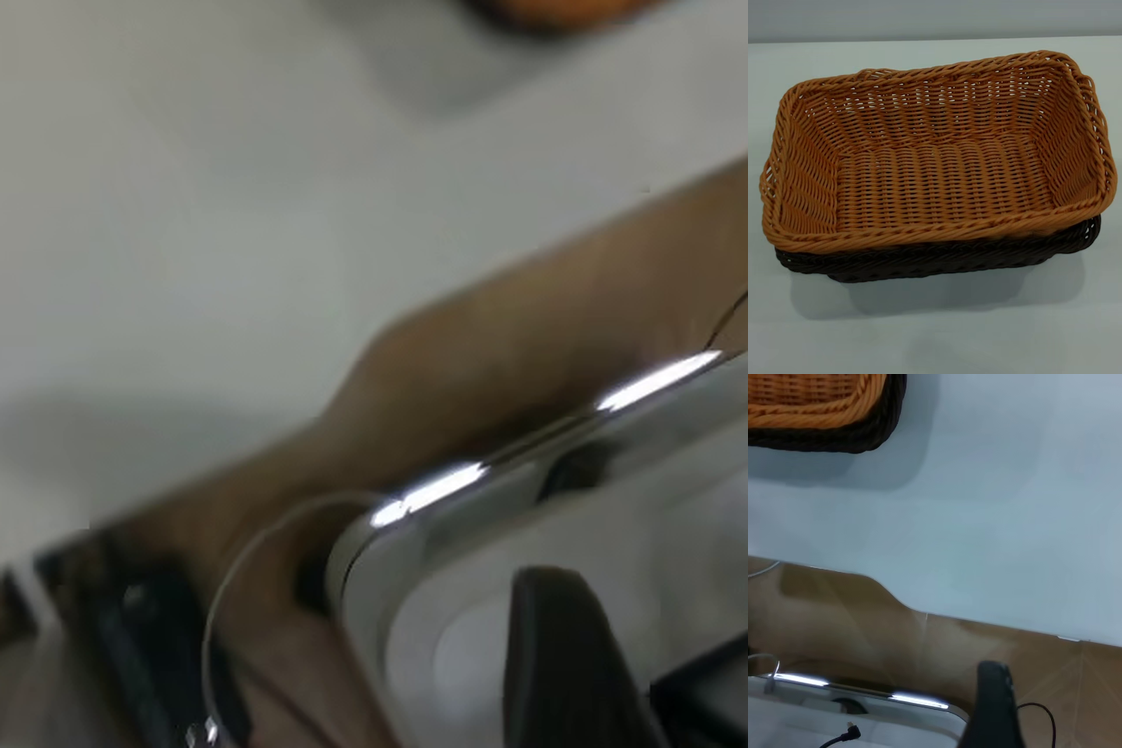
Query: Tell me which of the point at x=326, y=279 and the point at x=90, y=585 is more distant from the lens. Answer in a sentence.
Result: Of the point at x=326, y=279 and the point at x=90, y=585, the more remote from the camera is the point at x=90, y=585.
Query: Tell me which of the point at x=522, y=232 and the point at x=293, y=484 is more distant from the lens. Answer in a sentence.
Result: Of the point at x=522, y=232 and the point at x=293, y=484, the more remote from the camera is the point at x=293, y=484.
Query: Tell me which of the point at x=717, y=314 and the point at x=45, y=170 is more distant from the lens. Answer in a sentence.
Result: Of the point at x=717, y=314 and the point at x=45, y=170, the more remote from the camera is the point at x=717, y=314.
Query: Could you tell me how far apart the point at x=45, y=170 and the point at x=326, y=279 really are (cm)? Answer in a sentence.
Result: As the crow flies, the point at x=45, y=170 to the point at x=326, y=279 is 12 centimetres.
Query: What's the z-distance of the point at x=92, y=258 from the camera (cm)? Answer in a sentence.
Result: In this image, the depth of the point at x=92, y=258 is roughly 43 centimetres.
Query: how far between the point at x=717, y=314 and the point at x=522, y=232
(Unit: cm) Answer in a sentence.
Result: Taking depth into account, the point at x=717, y=314 and the point at x=522, y=232 are 102 centimetres apart.
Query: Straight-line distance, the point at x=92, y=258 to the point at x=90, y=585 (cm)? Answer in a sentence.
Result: Taking depth into account, the point at x=92, y=258 and the point at x=90, y=585 are 87 centimetres apart.
